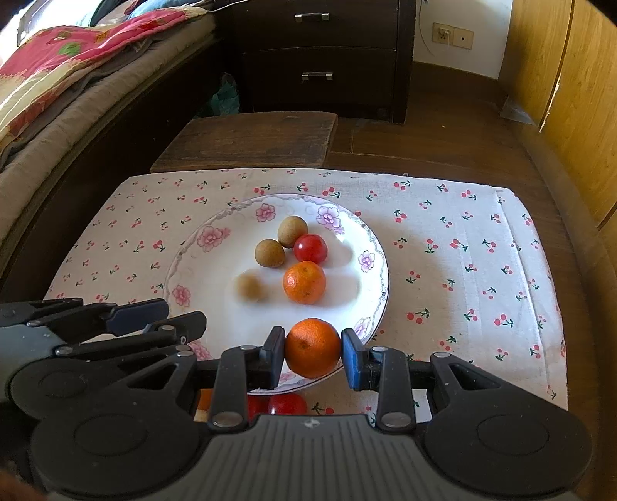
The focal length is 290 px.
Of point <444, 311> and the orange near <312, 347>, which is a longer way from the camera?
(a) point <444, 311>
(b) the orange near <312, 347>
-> a
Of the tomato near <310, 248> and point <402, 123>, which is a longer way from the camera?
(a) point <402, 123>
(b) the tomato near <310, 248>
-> a
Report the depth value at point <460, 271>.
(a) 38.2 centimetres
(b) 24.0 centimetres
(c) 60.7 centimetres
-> b
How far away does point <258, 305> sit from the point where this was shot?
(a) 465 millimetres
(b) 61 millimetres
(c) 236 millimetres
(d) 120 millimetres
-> c
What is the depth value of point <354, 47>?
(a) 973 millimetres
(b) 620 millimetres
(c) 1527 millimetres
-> b
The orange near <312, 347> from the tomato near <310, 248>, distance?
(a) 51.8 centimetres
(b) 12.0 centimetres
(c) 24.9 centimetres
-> b
